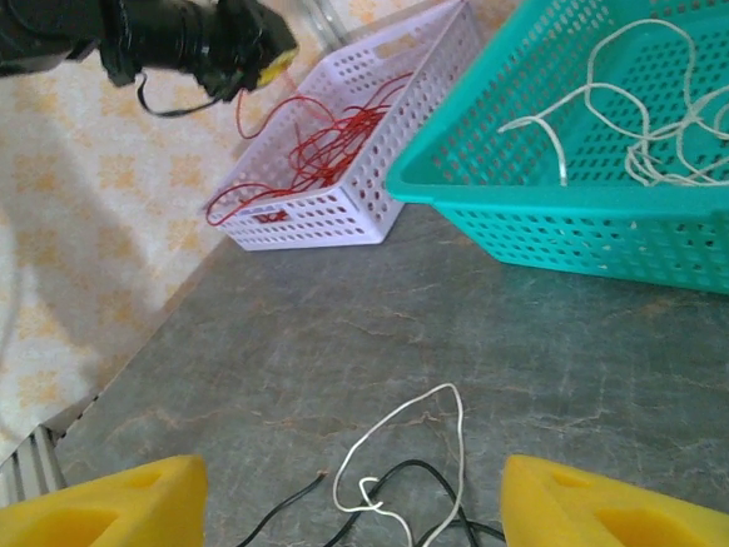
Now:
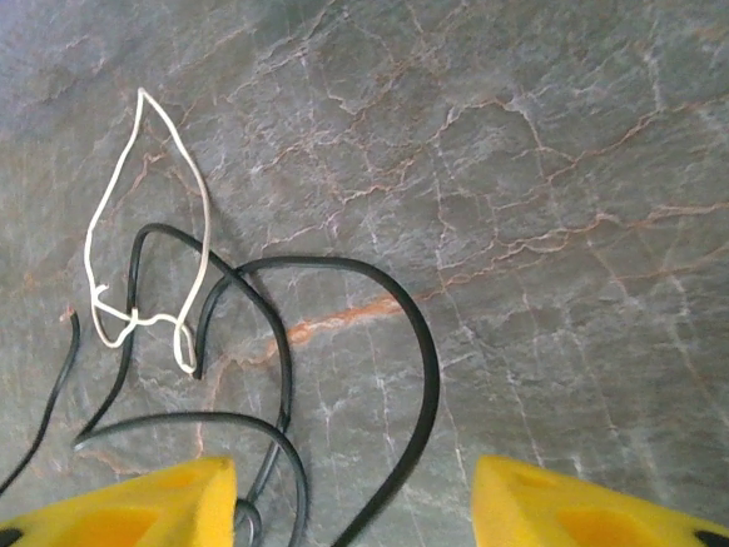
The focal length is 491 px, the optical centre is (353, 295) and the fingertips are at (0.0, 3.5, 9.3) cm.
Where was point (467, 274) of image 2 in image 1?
out of view
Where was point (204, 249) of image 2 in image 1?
[459, 502]
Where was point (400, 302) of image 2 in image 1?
out of view
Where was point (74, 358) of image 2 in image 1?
[301, 496]
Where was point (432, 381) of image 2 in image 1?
out of view
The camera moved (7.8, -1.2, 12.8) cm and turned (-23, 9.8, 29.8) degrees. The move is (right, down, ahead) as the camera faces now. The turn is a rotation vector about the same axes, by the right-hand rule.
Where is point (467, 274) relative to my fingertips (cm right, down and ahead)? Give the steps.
In image 1: out of view, so can't triangulate
Estimated depth ≈ 11.7 cm
Right of the camera = (x - centre x) * depth / focal length = (467 - 353) * 11.7 / 491 = 2.7 cm
Down from the camera = (y - centre y) * depth / focal length = (274 - 295) * 11.7 / 491 = -0.5 cm
From the fingertips = (right, down, depth) - fingertips = (2.7, -0.5, 11.7) - (0.0, 3.5, 9.3) = (2.7, -4.0, 2.4) cm
If I closed now, would that point be between the fingertips? no
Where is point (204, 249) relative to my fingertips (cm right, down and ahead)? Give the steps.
In image 1: (459, 502)
Lens distortion: small
Corrected for the turn = (459, 502) rotated by (23, -9.8, -29.8) degrees = (405, 248)
Shift in x = 405 - 204 = 201 px
Pixels from centre = 405 - 353 = 52 px
Depth = (focal length * move right - pixels from centre * move ahead) / shift = (491 * 7.8 - 52 * 12.8) / 201 = (3829.8 - 665.6) / 201 = 3164.2 / 201 = 15.7 cm
Right of the camera = (x - centre x) * depth / focal length = (204 - 353) * 15.7 / 491 = -4.8 cm
Down from the camera = (y - centre y) * depth / focal length = (249 - 295) * 15.7 / 491 = -1.5 cm
From the fingertips = (right, down, depth) - fingertips = (-4.8, -1.5, 15.7) - (0.0, 3.5, 9.3) = (-4.8, -5.0, 6.4) cm
If I closed now, would that point be between the fingertips? no
